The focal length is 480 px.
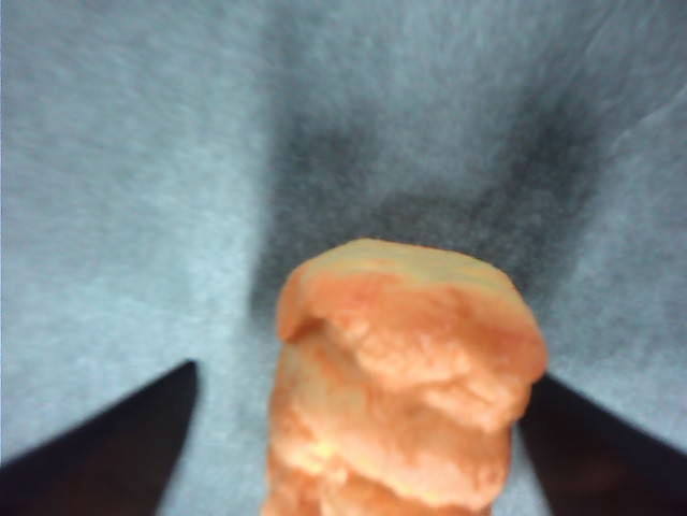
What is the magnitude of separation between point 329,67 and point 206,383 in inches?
3.90

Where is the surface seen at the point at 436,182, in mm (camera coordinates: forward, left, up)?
(118, -21, 18)

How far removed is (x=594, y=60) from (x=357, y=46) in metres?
0.05

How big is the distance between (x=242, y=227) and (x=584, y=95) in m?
0.09

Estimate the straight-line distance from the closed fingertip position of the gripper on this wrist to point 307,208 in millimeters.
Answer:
44

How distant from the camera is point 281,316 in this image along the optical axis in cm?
11.0

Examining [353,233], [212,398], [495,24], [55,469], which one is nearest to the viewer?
[55,469]

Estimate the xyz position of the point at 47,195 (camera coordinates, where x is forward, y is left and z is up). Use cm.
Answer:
(13.8, 8.6, 1.7)

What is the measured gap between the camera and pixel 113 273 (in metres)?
0.14

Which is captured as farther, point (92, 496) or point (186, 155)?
point (186, 155)

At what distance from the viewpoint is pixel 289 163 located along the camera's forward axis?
12.3cm

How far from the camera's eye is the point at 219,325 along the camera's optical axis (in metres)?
0.14

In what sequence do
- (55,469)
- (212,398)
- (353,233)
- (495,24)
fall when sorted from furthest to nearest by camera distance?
(212,398) → (353,233) → (495,24) → (55,469)

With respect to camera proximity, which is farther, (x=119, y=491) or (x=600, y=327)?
(x=600, y=327)

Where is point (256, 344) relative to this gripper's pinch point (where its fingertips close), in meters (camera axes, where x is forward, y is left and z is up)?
(0.019, 0.029, 0.004)

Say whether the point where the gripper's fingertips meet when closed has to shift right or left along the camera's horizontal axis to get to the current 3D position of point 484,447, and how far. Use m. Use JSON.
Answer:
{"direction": "right", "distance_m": 0.026}

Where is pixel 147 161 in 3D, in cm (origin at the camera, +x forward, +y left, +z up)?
(12.9, 5.4, 2.5)

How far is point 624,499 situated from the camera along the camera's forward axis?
0.08m

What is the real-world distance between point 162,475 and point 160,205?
0.224 ft

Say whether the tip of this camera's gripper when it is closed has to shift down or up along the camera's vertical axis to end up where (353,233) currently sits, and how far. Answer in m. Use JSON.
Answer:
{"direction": "up", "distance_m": 0.036}

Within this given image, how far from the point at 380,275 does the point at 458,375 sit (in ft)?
0.08

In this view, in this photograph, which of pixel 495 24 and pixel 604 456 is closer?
pixel 604 456

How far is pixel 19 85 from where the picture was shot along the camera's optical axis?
12.9 centimetres

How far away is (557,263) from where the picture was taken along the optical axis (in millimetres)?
119

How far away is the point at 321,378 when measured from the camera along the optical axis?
101 millimetres

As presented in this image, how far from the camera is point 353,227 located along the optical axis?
125 mm

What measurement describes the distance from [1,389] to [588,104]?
0.20m
